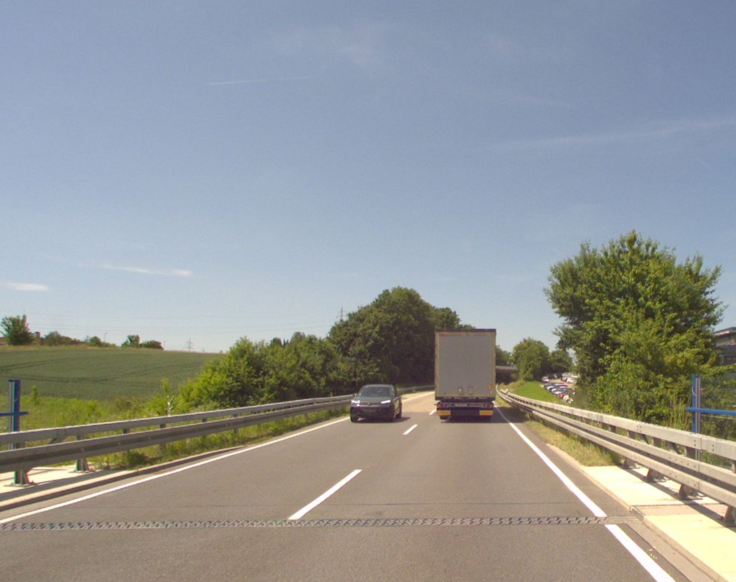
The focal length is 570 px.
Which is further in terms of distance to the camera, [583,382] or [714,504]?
[583,382]

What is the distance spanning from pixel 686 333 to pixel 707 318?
516 centimetres

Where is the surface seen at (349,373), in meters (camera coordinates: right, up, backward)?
(-1.90, -9.84, -69.12)

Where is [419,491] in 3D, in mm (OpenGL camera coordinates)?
(737, -2811, -7772)

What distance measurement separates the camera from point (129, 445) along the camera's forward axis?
11492mm

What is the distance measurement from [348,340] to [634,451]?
65389mm

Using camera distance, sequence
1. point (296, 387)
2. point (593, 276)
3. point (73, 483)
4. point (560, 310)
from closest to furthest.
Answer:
1. point (73, 483)
2. point (593, 276)
3. point (560, 310)
4. point (296, 387)

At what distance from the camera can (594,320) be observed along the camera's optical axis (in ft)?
90.4

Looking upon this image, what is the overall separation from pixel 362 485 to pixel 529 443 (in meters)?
6.70

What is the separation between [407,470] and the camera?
32.4 ft

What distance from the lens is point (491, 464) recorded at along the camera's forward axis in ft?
33.7

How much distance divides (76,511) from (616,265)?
2551 centimetres

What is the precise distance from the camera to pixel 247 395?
50207mm

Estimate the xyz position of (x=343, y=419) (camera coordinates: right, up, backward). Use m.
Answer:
(-1.00, -5.61, -25.12)

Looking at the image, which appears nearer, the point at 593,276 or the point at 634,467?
the point at 634,467

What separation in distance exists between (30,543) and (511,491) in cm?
558

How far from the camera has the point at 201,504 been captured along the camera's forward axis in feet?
24.8

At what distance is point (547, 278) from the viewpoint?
99.4 ft

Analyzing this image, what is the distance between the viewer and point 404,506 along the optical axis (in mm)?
6708

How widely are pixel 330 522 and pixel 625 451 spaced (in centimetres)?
480

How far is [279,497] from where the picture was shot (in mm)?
7854

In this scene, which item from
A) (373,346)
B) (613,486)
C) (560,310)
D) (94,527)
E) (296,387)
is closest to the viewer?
(94,527)

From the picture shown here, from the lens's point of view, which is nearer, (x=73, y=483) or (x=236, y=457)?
(x=73, y=483)
